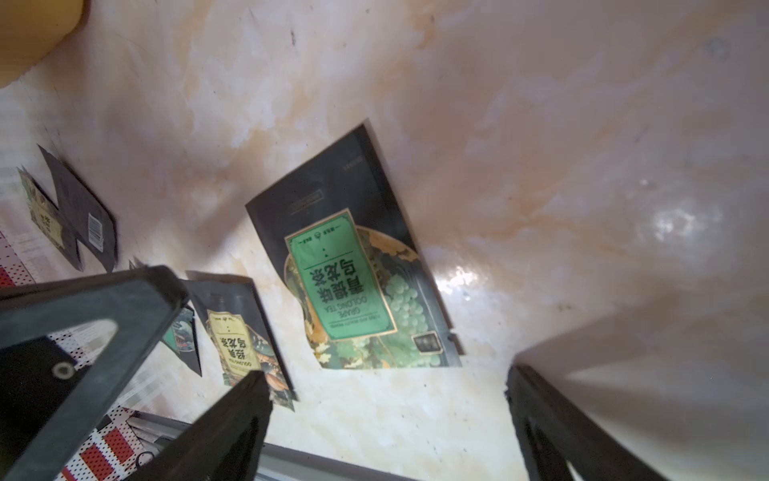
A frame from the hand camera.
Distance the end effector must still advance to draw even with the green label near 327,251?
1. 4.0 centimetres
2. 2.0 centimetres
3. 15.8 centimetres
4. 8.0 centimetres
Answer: 1.
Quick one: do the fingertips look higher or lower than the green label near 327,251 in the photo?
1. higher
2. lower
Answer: 2.
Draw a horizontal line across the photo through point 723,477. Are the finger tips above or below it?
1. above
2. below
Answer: 1.
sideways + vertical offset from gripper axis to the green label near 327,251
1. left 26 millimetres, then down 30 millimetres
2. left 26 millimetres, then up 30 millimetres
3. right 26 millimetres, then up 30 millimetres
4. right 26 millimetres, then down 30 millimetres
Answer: 2.
